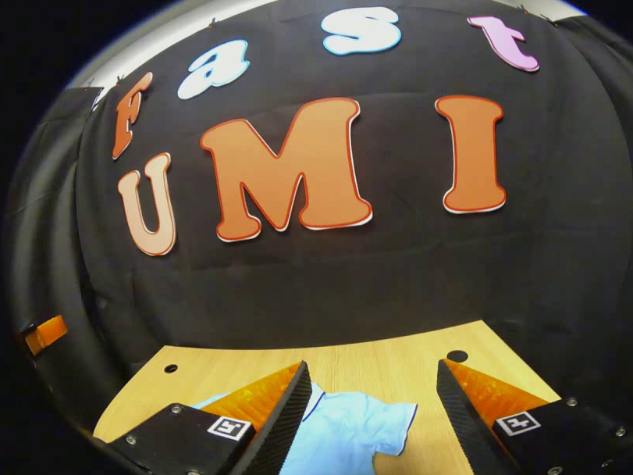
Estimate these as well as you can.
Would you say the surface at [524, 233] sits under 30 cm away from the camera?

no

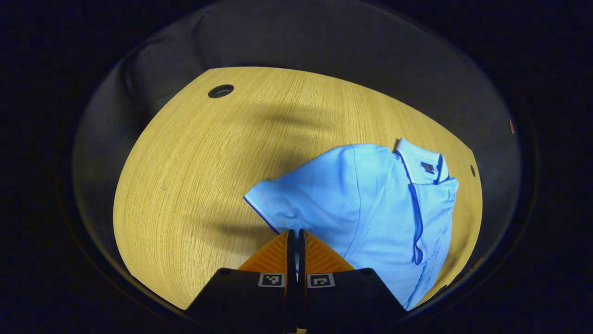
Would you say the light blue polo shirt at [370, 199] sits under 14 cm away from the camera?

no

